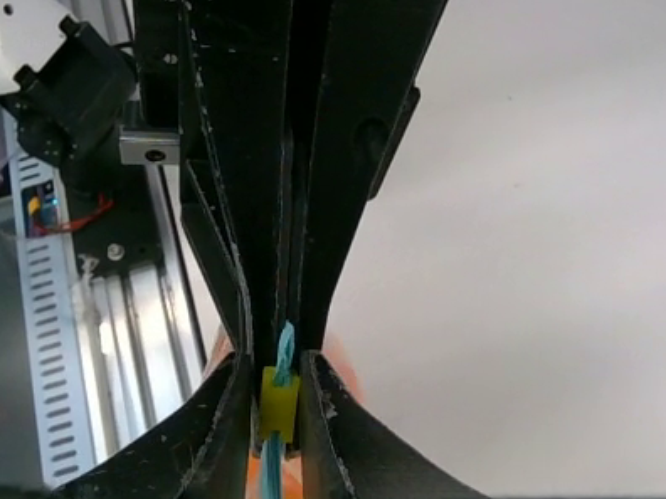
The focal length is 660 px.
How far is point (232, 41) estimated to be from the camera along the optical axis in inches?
4.99

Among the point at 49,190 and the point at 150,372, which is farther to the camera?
the point at 49,190

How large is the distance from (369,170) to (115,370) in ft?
1.303

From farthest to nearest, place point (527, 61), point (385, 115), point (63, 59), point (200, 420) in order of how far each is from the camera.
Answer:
point (527, 61) > point (63, 59) > point (385, 115) > point (200, 420)

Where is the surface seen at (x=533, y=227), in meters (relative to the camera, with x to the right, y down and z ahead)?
(0.155, -0.017, 0.523)

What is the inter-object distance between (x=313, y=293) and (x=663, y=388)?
1.311ft

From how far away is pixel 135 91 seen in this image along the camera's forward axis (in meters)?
0.479

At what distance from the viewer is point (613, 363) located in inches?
18.65

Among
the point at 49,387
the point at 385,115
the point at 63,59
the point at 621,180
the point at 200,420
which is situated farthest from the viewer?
the point at 621,180

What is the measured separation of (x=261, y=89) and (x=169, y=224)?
16.67 inches

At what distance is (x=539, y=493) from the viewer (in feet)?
1.437

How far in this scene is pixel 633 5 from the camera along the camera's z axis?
0.617 meters

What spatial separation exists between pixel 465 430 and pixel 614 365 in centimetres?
11.7

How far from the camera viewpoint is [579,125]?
56.2cm

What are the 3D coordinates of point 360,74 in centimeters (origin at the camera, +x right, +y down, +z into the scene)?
(0.5, -3.5, 13.6)

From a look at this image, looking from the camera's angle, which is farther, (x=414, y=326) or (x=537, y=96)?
(x=537, y=96)

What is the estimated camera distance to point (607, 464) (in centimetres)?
44.4

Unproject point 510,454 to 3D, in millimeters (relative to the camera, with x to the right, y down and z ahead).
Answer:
(120, 139, 449)

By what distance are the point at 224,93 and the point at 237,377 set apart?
5.6cm

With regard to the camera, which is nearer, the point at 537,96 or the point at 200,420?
the point at 200,420

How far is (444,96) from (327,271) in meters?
0.462

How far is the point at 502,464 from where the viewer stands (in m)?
0.447

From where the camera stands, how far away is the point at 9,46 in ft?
1.317
